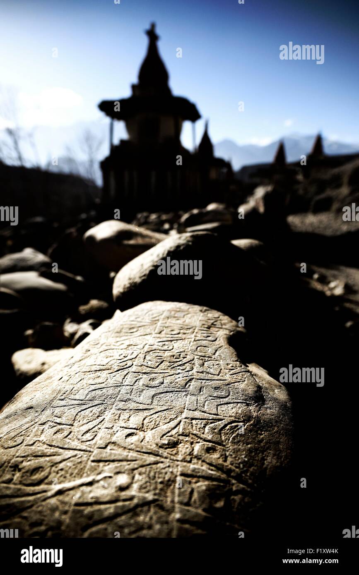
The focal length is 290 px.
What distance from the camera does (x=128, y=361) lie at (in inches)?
80.5

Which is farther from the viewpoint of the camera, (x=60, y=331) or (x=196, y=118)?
(x=196, y=118)

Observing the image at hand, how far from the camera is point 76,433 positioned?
1517mm

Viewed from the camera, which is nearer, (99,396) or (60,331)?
(99,396)

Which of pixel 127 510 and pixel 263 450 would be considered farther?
pixel 263 450

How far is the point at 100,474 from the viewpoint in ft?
4.30

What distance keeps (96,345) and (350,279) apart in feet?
21.8

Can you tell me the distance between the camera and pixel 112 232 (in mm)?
5230

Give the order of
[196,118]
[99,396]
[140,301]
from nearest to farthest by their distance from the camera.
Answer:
[99,396] < [140,301] < [196,118]

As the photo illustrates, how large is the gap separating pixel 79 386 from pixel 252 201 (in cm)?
934

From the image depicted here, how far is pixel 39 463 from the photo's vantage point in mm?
1388

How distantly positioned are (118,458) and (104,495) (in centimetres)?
16

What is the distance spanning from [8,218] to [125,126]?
9.06m

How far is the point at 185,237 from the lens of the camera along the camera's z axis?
3.52 m

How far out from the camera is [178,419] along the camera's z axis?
1.59 meters

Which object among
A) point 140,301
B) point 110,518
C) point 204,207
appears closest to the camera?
point 110,518

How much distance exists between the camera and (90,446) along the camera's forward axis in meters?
1.44

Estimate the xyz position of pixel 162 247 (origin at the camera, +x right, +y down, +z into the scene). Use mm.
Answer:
(-205, -488, 3498)

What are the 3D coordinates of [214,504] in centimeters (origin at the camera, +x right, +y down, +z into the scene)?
(15, 91, 122)

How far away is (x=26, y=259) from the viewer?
21.6ft

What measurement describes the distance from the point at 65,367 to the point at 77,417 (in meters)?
0.56

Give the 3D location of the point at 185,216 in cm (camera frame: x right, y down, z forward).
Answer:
(15, -178, 725)

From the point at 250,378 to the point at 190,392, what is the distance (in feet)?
1.38
